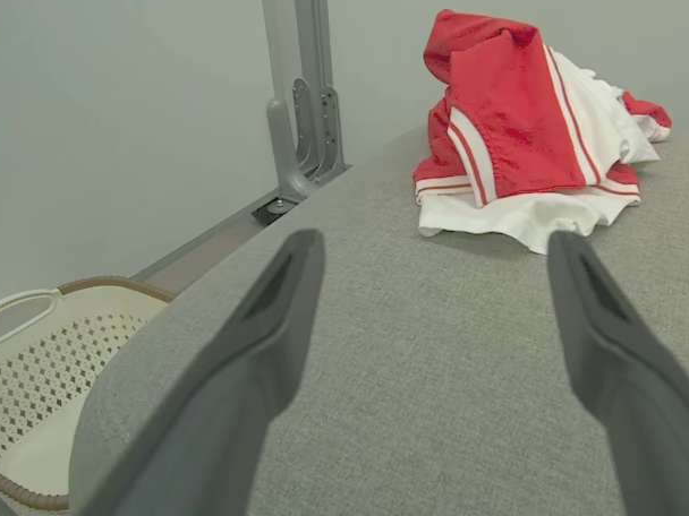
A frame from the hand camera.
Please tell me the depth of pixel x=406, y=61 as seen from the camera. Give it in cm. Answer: The depth is 86.0 centimeters.
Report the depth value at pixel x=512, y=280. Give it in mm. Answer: Pixel x=512, y=280 sits about 306 millimeters away.
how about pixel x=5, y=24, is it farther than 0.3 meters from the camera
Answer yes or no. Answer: Yes
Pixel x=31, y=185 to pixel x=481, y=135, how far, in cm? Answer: About 50.2 centimeters apart.
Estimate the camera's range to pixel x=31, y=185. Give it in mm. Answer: Maybe 623 millimeters.
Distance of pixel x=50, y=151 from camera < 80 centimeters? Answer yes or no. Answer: Yes
